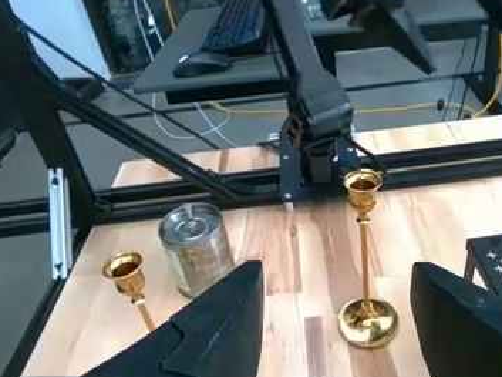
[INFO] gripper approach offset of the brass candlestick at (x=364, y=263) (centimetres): 31.1
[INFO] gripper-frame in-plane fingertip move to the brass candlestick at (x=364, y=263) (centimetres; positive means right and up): (5.1, -16.5)
